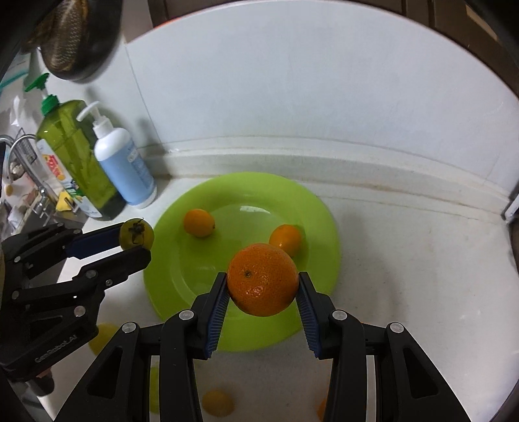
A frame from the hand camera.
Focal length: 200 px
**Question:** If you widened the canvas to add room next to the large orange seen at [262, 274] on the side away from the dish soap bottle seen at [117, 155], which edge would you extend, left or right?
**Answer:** right

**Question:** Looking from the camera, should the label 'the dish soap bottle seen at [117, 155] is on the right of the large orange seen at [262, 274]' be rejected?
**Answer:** yes

